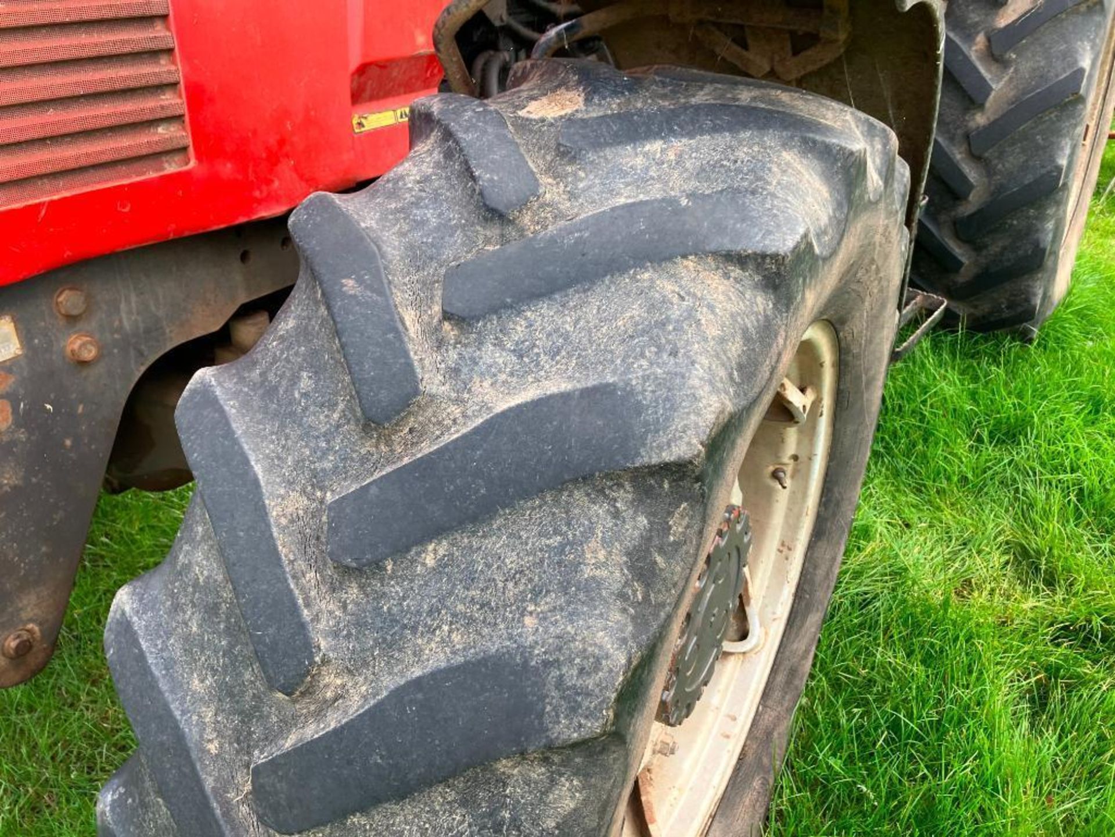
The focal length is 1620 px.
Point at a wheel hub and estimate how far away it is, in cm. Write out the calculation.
Location: (707, 618)
Opposite edges: (671, 725), (743, 511)
Apparent size = sqrt((743 - 671)**2 + (725 - 511)**2) = 226 px
Physical size ~ 22.4 cm
Distance = focal length * physical size / apparent size = 1620 * 22.4 / 226 = 160.6 cm
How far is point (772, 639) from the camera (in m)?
1.861
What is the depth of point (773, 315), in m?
1.347
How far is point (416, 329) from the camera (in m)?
1.306
